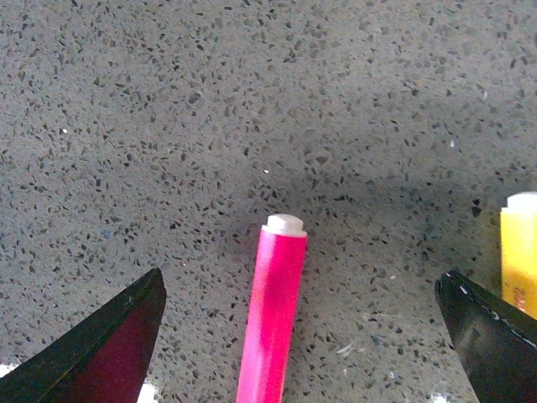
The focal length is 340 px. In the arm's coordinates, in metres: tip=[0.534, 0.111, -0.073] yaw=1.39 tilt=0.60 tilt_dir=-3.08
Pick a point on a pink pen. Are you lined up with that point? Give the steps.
Pink pen: at (282, 238)
Going straight down, the gripper lands at: (297, 276)
Error right in the image ≈ -0.004 m
Error up in the image ≈ 0.012 m
Image right, in the arm's axes = (cos(yaw), sin(yaw)) = (cos(1.39), sin(1.39)) = (0.180, 0.984)
Image up, in the arm's axes = (-sin(yaw), cos(yaw)) = (-0.984, 0.180)
Move = error right × image right + error up × image up = -0.004 × (0.180, 0.984) + 0.012 × (-0.984, 0.180) = (-0.013, -0.002) m
Target = tip + move = (0.534, 0.111) + (-0.013, -0.002) = (0.521, 0.109) m
Length of the move = √((-0.013)² + (-0.002)²) = 0.013 m
Lined up (within 0.02 m)? 0.013 < 0.02, so yes
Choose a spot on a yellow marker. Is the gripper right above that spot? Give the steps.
Yellow marker: at (518, 216)
Going straight down, the gripper lands at: (297, 276)
Error right in the image ≈ 0.066 m
Error up in the image ≈ 0.020 m
Image right, in the arm's axes = (cos(yaw), sin(yaw)) = (cos(1.39), sin(1.39)) = (0.180, 0.984)
Image up, in the arm's axes = (-sin(yaw), cos(yaw)) = (-0.984, 0.180)
Move = error right × image right + error up × image up = 0.066 × (0.180, 0.984) + 0.020 × (-0.984, 0.180) = (-0.008, 0.069) m
Target = tip + move = (0.534, 0.111) + (-0.008, 0.069) = (0.526, 0.180) m
Length of the move = √((-0.008)² + 0.069²) = 0.069 m
Lined up (within 0.02 m)? 0.069 ≥ 0.02, so no
